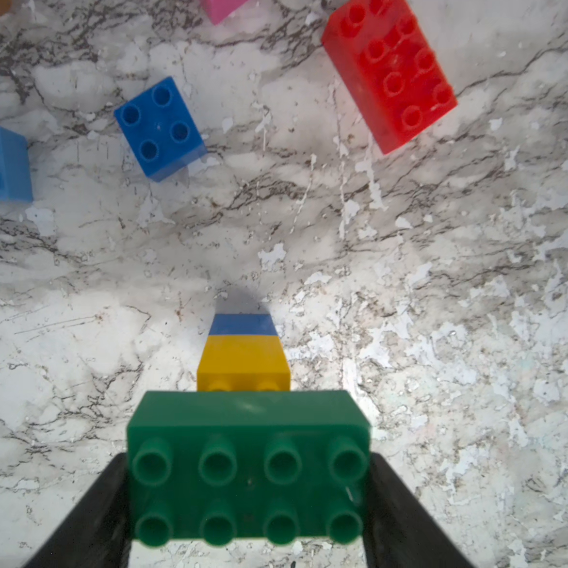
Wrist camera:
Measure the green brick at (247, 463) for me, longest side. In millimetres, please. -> 57 millimetres end to end.
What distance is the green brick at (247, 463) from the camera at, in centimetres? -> 8.3 centimetres, roughly.
